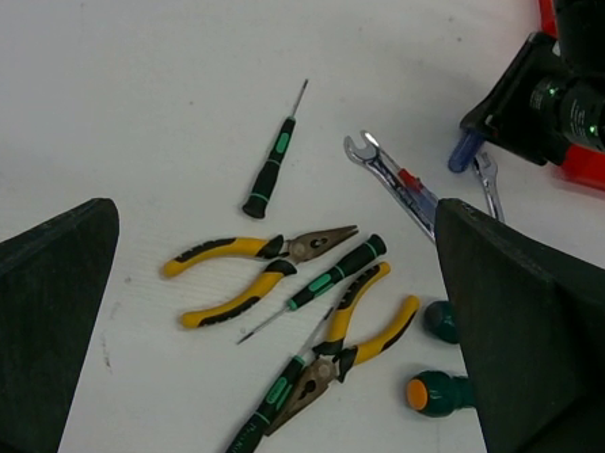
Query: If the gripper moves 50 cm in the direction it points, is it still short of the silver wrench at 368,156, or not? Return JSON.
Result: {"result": false}
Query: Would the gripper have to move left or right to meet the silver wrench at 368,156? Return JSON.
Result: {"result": "right"}
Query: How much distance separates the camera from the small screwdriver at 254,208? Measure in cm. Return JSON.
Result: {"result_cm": 42.0}
